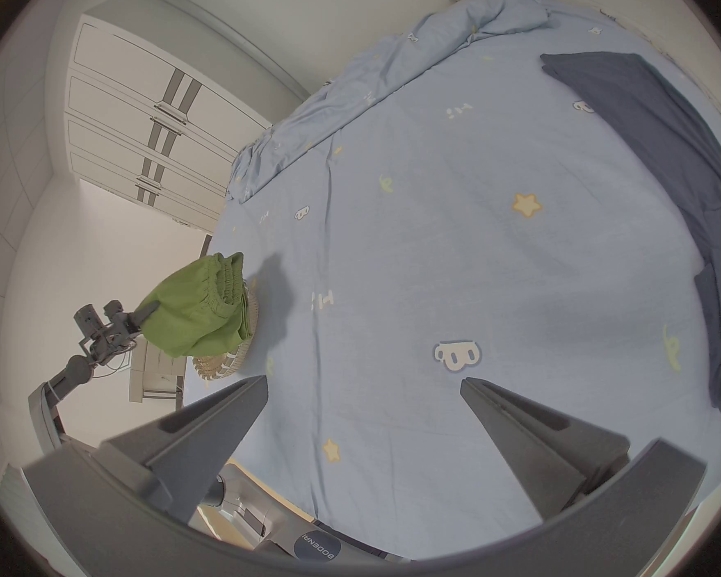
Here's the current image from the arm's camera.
How far is it from the surface at 472,175 over to the surface at 299,349? Report lengths in m. Number only.
0.40

How far is it from the surface at 381,366 over to the surface at 544,210? Report lengths in m. Number only.
0.28

How far is it from the surface at 297,184 over to the surface at 423,128? Report lengths in m. Number only.
0.38

Depth estimate for the surface at 381,366, please. Report lengths in m. Number only.
0.27

Give the depth of the surface at 423,128 relative to the camera. Report lengths in m. Number only.
0.33

Depth of the surface at 544,210 from the viewer? Report lengths in m. Number only.
0.19

